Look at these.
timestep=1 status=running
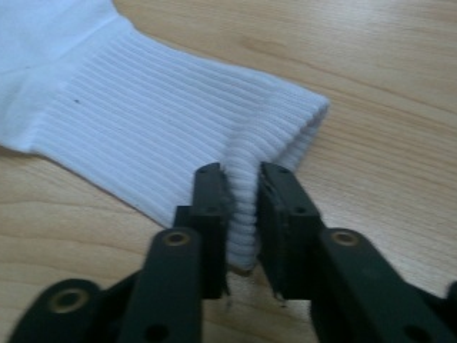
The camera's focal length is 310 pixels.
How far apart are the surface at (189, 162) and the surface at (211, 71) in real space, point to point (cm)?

4.0 centimetres

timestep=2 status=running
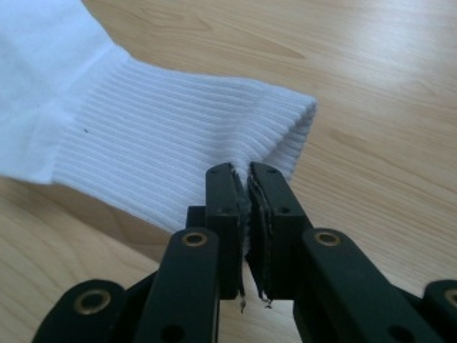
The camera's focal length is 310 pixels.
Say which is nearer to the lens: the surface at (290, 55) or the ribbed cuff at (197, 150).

the ribbed cuff at (197, 150)

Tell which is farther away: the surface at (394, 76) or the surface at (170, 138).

the surface at (394, 76)

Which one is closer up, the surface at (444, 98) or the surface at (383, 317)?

the surface at (383, 317)

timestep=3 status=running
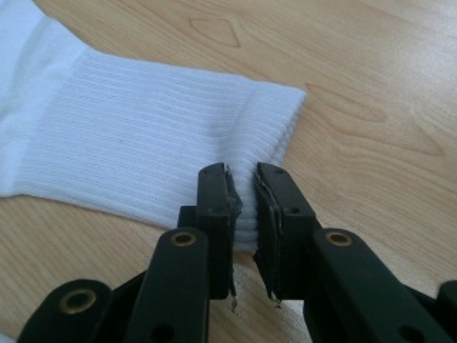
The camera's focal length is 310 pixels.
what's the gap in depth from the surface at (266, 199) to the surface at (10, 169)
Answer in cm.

3.7 centimetres

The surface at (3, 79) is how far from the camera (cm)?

13.8 centimetres

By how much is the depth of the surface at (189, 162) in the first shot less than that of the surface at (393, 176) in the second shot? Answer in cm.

7.1 centimetres

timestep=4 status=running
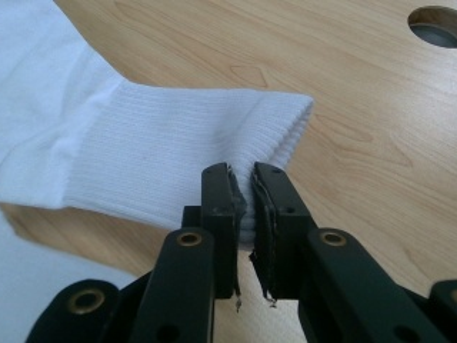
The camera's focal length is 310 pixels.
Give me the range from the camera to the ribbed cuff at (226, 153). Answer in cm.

11.3 centimetres

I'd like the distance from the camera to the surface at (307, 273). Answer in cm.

7.2 centimetres

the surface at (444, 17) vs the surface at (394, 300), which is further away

the surface at (444, 17)

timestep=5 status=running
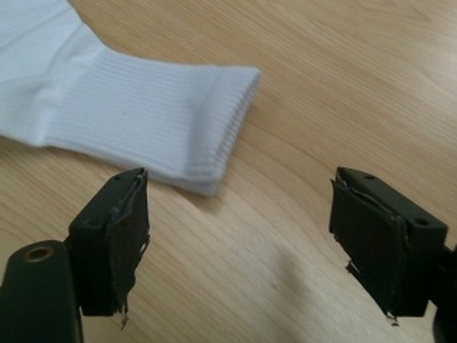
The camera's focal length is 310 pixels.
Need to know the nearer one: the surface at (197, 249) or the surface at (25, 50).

the surface at (197, 249)

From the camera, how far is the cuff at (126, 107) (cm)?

17.7 centimetres

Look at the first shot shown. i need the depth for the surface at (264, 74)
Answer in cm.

11.3 centimetres

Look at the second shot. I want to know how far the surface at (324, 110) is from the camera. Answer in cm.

19.6 centimetres

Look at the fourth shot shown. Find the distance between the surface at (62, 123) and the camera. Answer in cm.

16.0 centimetres

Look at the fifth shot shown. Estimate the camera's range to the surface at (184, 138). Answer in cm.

16.4 centimetres

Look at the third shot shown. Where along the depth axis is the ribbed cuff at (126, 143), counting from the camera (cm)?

12.6 centimetres

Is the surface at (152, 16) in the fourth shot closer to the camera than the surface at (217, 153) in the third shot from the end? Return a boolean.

false

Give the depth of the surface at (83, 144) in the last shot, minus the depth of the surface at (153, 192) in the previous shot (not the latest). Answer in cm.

4.4 centimetres

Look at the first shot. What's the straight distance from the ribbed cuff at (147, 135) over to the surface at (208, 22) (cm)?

7.6 centimetres

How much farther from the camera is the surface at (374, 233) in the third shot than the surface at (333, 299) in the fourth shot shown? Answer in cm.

5.7 centimetres

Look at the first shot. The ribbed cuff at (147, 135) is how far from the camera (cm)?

11.2 centimetres

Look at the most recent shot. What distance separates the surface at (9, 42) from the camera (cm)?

19.5 centimetres

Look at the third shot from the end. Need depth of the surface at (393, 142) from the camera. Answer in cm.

13.1 centimetres

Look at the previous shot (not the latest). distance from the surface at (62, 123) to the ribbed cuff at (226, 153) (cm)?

10.1 centimetres

